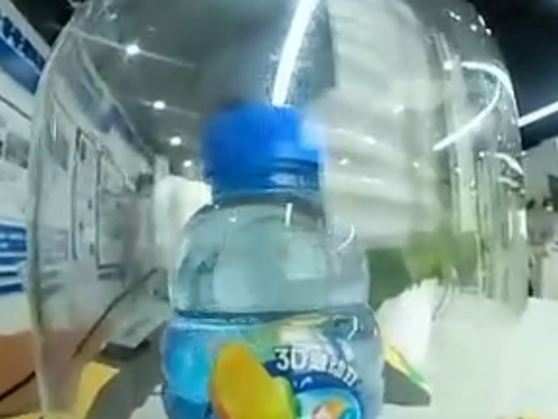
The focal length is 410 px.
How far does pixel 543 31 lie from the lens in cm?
268.8

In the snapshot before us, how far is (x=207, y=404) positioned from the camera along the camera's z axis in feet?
0.31

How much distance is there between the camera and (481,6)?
2.65 metres

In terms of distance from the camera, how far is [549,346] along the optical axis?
1.860ft

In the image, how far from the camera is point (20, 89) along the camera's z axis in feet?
7.54

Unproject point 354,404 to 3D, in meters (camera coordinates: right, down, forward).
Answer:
(0.019, 0.049, 0.094)

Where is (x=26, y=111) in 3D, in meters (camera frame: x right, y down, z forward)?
(-1.776, -0.708, 2.424)

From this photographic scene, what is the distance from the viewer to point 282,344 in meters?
0.09

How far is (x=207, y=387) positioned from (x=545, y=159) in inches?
184.52

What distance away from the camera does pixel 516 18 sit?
2.65 metres

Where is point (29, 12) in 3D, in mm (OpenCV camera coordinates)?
(-1777, -1427, 2282)

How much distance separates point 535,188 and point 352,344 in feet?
14.71

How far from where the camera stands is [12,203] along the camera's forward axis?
226.1cm

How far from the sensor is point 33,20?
2.36 meters
